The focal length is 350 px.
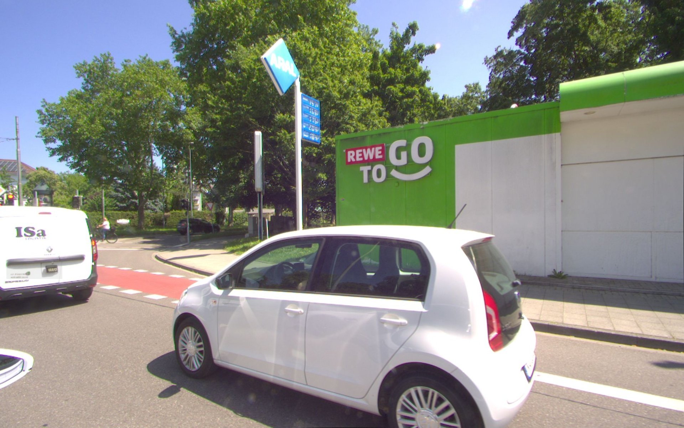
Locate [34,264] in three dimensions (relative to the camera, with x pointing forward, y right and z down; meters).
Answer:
(5.89, -5.19, 0.71)

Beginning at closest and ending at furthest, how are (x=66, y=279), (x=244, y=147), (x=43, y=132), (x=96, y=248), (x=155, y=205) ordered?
(x=66, y=279)
(x=96, y=248)
(x=244, y=147)
(x=43, y=132)
(x=155, y=205)

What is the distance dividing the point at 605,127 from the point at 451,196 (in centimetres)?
342

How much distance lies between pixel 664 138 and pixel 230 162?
20243 mm

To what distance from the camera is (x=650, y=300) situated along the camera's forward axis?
6.07 meters

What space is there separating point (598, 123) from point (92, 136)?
45.2 m

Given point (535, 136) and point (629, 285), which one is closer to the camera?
point (629, 285)

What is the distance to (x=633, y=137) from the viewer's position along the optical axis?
23.4 feet

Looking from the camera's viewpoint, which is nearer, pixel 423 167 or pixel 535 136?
pixel 535 136

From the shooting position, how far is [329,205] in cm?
3188

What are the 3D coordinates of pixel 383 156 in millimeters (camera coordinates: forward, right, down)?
(9776, 1154, -1720)

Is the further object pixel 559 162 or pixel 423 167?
pixel 423 167

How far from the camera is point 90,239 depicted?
263 inches

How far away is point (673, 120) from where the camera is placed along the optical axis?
6806 mm

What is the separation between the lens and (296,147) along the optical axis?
14.5 m

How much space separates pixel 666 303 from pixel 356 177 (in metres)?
7.22

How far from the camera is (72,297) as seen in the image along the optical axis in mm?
7155

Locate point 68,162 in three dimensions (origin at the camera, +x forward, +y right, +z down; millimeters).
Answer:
(40430, -31627, -6479)

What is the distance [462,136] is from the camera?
8.72 meters

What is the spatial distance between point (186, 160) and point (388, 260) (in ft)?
157

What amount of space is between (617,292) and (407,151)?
5471 mm

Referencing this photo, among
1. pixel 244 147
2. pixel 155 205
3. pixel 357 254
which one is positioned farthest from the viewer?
pixel 155 205

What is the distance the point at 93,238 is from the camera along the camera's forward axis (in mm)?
6772
